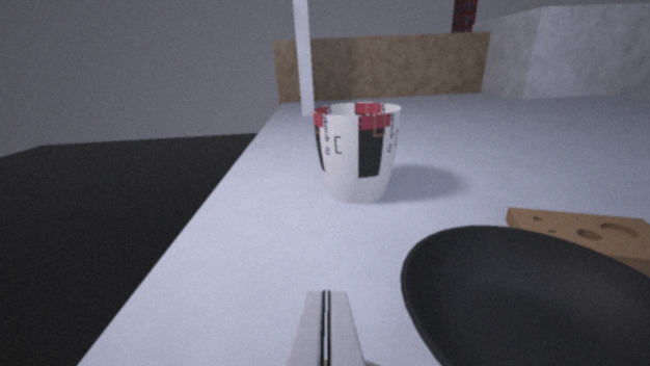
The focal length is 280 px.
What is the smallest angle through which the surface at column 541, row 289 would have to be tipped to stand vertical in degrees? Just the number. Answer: 59
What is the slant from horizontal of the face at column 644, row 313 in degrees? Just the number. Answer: 53
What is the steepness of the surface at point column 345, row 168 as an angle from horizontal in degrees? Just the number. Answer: 82
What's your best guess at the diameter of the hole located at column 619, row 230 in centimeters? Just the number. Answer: 2
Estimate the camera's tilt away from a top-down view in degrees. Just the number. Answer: 67
